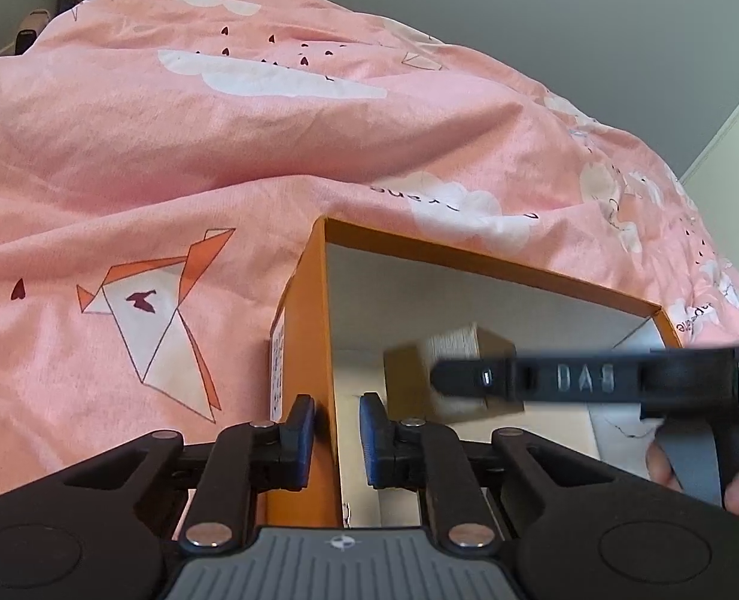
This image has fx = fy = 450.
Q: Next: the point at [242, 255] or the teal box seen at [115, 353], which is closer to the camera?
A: I can't find the teal box in this picture.
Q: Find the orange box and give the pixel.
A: [490, 263]
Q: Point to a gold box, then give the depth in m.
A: [466, 344], 0.214 m
